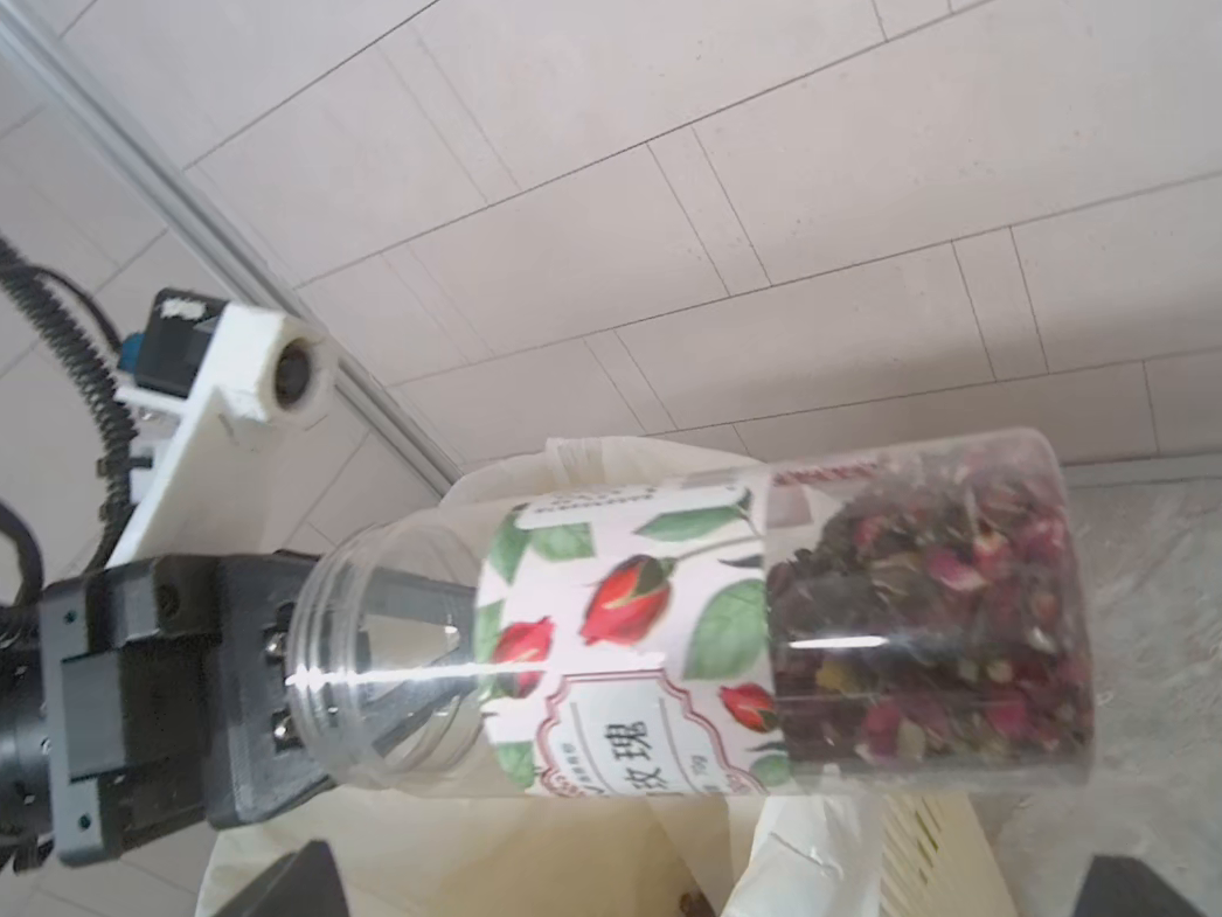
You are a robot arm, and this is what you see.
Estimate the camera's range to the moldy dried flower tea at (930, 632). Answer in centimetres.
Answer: 13.1 cm
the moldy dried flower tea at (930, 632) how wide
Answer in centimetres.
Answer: 5.2 cm
